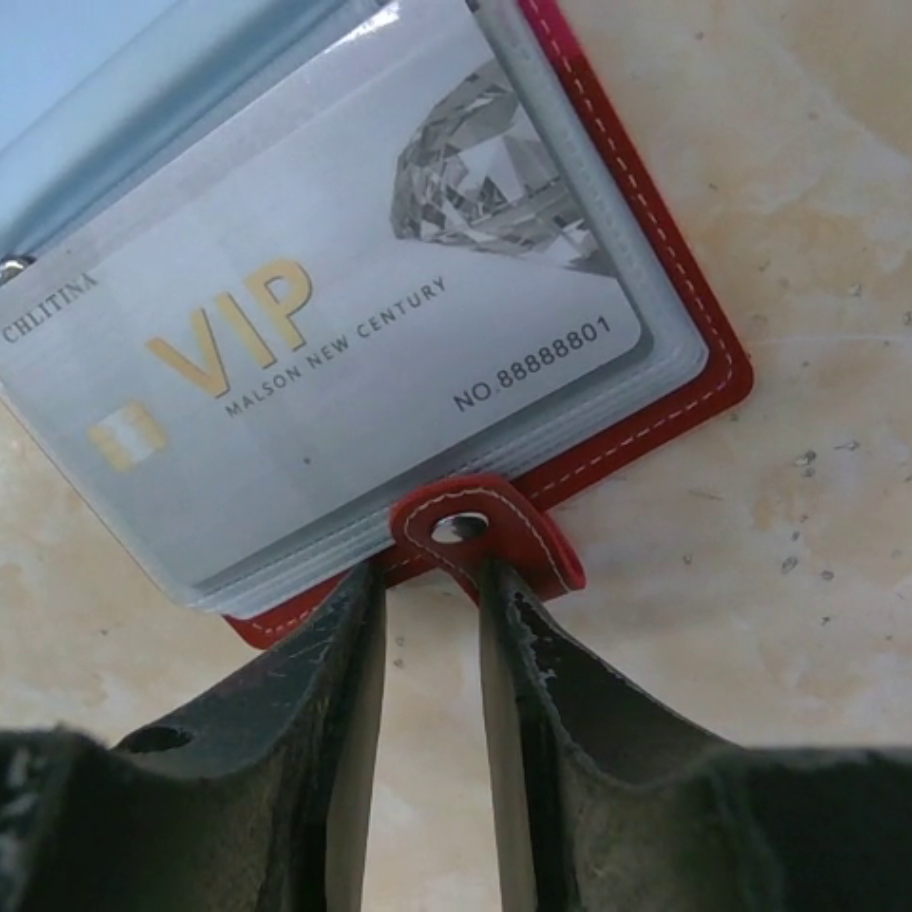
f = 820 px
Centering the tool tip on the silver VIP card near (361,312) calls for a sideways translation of 0.9cm to the left.
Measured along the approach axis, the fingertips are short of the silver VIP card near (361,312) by 0.9cm.
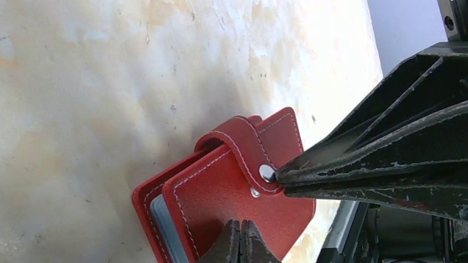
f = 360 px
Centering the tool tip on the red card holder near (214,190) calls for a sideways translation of 1.0cm to the left.
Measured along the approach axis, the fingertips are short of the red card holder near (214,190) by 0.9cm.
